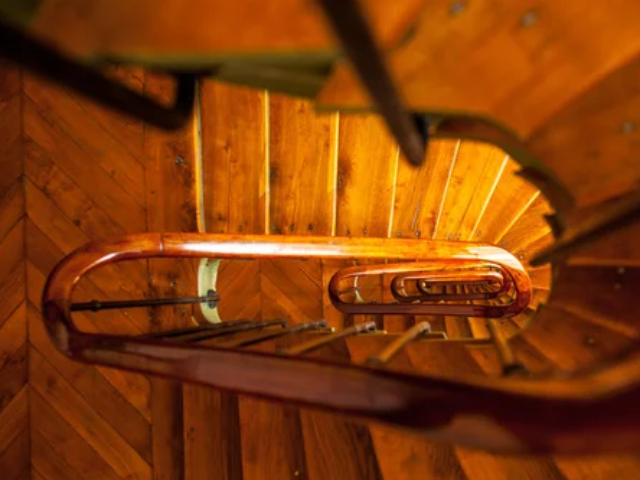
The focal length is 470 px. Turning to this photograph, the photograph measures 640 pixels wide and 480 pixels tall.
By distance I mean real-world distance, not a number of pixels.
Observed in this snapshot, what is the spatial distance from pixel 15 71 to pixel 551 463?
2717 millimetres

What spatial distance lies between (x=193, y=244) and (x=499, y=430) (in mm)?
1209

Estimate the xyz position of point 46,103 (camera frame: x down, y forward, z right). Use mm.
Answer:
(-636, 2305, -1269)

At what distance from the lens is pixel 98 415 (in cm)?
225

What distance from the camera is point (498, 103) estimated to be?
37.7 inches

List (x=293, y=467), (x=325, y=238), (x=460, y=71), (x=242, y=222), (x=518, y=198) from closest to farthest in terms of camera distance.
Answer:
(x=460, y=71) → (x=293, y=467) → (x=325, y=238) → (x=242, y=222) → (x=518, y=198)

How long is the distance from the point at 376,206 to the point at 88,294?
62.1 inches

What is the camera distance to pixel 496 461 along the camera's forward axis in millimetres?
1236

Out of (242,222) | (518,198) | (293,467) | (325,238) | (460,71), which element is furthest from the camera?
(518,198)

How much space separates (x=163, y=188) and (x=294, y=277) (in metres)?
0.94

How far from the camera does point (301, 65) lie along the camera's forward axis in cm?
92

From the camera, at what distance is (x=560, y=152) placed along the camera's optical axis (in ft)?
3.35

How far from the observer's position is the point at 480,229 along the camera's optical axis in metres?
3.27

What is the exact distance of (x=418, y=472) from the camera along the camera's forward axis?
1314 millimetres

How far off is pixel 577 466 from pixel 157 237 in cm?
132

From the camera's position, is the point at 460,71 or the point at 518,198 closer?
the point at 460,71

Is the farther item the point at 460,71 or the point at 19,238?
the point at 19,238

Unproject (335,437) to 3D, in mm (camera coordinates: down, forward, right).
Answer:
(627, 1479, 49)

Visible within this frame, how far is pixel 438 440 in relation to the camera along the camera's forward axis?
65cm

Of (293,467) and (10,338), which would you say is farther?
(10,338)

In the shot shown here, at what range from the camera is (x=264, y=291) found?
2802mm

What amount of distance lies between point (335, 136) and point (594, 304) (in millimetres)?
1566

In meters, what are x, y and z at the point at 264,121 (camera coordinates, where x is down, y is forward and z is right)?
(-0.56, 2.29, -0.26)
